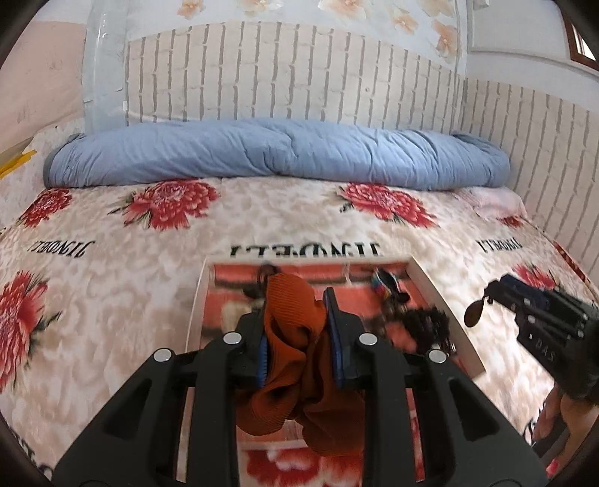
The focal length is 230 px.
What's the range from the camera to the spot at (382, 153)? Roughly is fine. The spot at (382, 153) sits about 0.69m away.
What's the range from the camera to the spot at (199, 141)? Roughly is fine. The spot at (199, 141) sits about 0.59m away.
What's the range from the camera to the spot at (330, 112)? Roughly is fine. The spot at (330, 112) sits about 0.97m away.
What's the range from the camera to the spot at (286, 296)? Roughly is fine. The spot at (286, 296) sits about 0.10m away.
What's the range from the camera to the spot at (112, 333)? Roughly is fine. The spot at (112, 333) sits about 0.20m away.
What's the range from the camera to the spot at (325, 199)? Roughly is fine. The spot at (325, 199) sits about 0.58m away.
